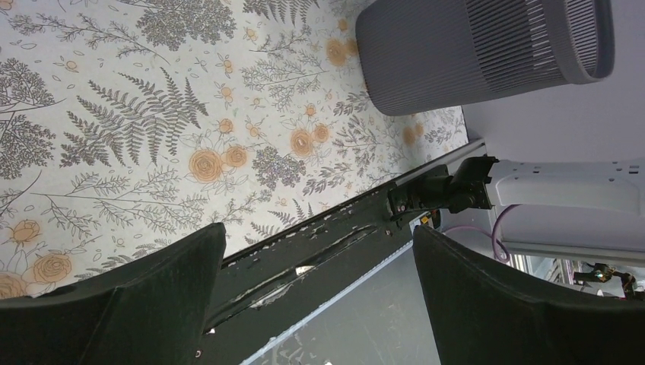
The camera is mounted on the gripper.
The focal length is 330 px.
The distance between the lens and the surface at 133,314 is 3 in.
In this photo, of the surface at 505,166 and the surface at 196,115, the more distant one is the surface at 505,166.
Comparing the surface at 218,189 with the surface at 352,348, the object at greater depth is the surface at 352,348.
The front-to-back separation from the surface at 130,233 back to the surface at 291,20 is 6 in.
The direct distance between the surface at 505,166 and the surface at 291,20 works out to 16 in.
